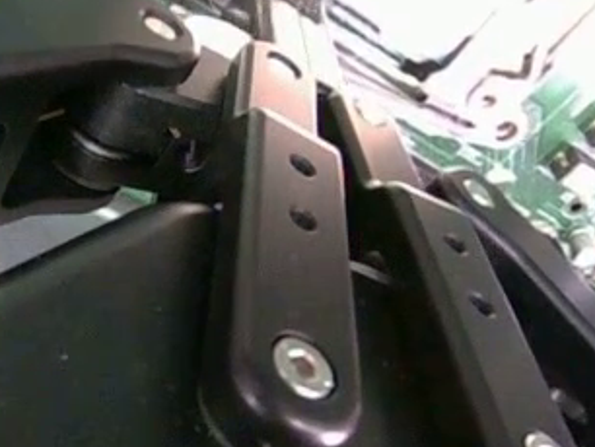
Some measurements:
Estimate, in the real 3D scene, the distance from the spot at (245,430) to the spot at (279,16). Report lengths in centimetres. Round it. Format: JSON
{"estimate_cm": 9}
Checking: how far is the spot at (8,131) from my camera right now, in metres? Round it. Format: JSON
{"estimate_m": 0.09}
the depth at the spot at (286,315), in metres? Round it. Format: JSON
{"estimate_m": 0.07}
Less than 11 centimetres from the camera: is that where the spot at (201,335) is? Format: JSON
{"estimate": true}
